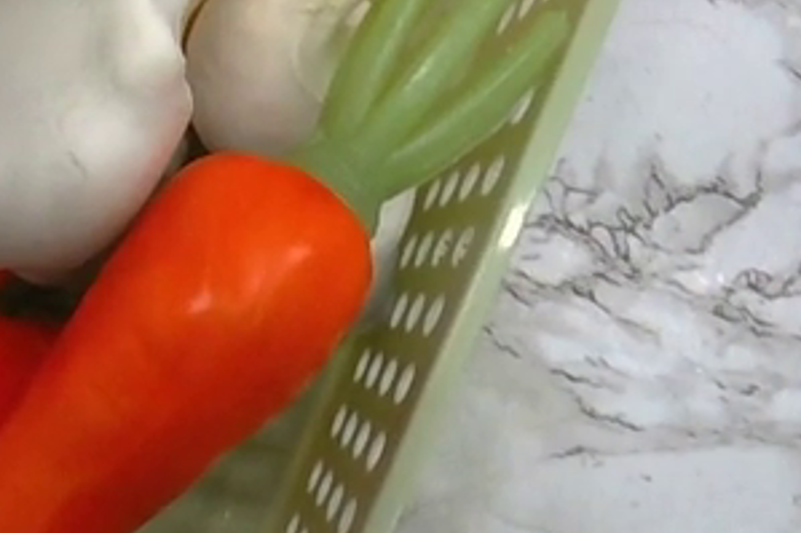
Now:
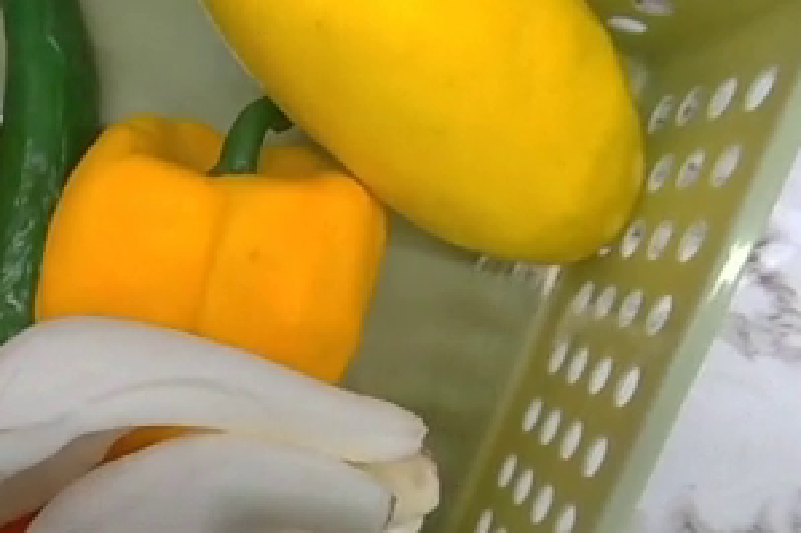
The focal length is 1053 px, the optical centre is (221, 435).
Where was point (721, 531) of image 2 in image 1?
[687, 183]
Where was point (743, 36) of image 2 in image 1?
out of view
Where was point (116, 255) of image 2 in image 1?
out of view
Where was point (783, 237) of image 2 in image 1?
out of view
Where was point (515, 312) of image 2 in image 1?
out of view
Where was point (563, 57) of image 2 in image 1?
out of view
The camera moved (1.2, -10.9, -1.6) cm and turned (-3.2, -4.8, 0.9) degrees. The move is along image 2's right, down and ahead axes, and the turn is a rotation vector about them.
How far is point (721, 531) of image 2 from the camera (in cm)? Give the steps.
Match in image 1: (687, 183)
Lens distortion: small
Corrected for the turn = (687, 183) rotated by (3.2, 4.8, -0.9) degrees = (801, 99)
Parallax in y = 99 − 531 = -432 px
Pixels from centre = 99 − 435 = -336 px
Depth = (focal length × move down − pixels from centre × move ahead) / parallax = (1053 × (-10.9) − (-336) × (-1.6)) / (-432) = (-11477.7 − 537.6) / (-432) = -12015.3 / (-432) = 27.8 cm
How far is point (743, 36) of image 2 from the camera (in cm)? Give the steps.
Match in image 1: out of view, so can't triangulate
Estimated depth ≈ 20.5 cm
